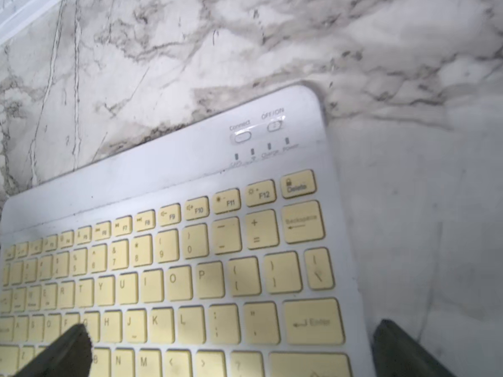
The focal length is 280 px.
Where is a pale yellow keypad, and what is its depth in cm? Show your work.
Position in the image: (259, 222)
Opposite edges: (245, 231), (277, 227)
Size in the image = √((277 − 245)² + (231 − 227)²) = 32 px
True size ≈ 1.4 cm
Depth = focal length × true size ÷ size in the image = 280 × 1.4 ÷ 32 = 12.2 cm
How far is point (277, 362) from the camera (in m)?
0.11
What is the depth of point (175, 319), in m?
0.13
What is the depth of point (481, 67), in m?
0.09
